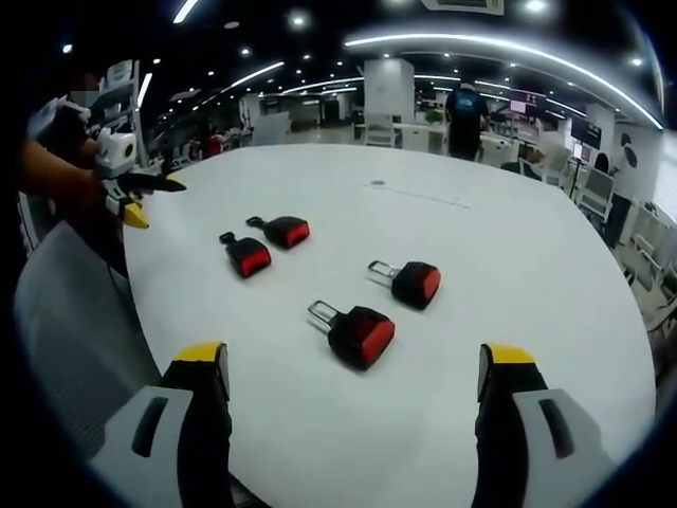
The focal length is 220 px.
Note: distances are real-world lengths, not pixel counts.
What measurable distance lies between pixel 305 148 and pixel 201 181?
0.640m

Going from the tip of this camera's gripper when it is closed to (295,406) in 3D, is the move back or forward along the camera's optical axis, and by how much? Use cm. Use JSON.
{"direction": "forward", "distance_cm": 2.5}

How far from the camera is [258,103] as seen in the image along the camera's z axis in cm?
477.3

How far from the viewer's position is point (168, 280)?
0.288 meters

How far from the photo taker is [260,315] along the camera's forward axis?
9.29 inches

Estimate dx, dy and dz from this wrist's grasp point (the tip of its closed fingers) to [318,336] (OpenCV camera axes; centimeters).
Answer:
(-3.1, 2.6, 8.9)

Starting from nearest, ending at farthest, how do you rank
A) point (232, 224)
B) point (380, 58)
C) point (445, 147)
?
point (232, 224) < point (445, 147) < point (380, 58)

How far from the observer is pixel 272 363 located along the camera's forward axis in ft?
0.610

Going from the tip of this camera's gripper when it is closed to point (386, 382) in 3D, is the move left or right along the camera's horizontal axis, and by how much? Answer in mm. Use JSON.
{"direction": "right", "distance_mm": 32}

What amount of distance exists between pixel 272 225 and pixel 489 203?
50.7 centimetres

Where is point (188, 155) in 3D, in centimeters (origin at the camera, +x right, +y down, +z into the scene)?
(-324.2, -194.9, 348.3)

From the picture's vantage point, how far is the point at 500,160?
2661 mm

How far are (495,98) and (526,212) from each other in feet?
13.567

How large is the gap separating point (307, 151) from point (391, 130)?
8.326 ft

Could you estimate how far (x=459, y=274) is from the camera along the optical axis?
0.276 metres

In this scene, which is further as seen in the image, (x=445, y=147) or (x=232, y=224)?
(x=445, y=147)

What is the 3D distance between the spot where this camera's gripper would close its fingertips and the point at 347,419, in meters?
0.076

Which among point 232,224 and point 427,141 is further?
point 427,141

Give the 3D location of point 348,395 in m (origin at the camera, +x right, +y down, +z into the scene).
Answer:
(0.002, 0.123, 0.160)

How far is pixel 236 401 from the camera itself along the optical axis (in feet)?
0.488

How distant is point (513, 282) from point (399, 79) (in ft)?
17.070

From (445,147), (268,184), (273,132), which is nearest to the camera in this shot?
(268,184)

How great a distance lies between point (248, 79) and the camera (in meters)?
4.255

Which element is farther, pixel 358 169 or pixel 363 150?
pixel 363 150

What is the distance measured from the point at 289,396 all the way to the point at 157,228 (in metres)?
0.620

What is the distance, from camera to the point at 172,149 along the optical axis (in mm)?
3728

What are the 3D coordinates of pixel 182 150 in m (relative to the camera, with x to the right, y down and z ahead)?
(-3.472, -2.097, 3.476)
